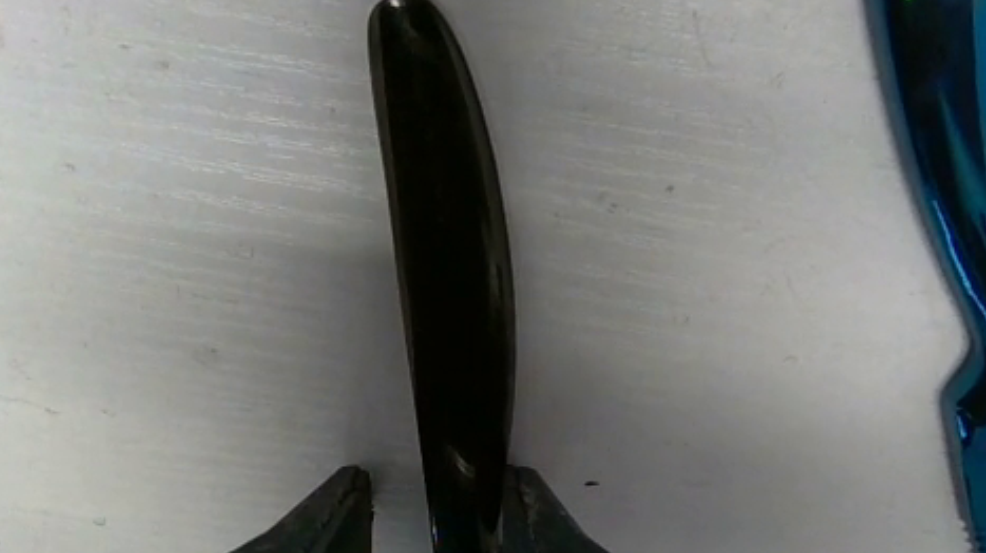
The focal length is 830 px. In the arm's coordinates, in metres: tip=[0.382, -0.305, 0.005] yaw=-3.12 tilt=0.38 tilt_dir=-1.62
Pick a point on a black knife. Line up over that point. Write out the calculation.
Black knife: pixel (450, 256)
Going straight down, the gripper lands at: (435, 483)
Error right in the image: about 0.003 m
Error up in the image: about 0.046 m
Image right, in the arm's axes = (cos(yaw), sin(yaw)) = (cos(-3.12), sin(-3.12)) = (-1.000, -0.022)
Image up, in the arm's axes = (-sin(yaw), cos(yaw)) = (0.022, -1.000)
Move = error right * image right + error up * image up = 0.003 * (-1.000, -0.022) + 0.046 * (0.022, -1.000) = (-0.002, -0.046) m
Goal = tip + move = (0.382, -0.305) + (-0.002, -0.046) = (0.380, -0.351) m
Length of the move = sqrt((-0.002)^2 + (-0.046)^2) = 0.046 m
Lined up before moving (within 0.02 m)? 0.046 >= 0.02, so no
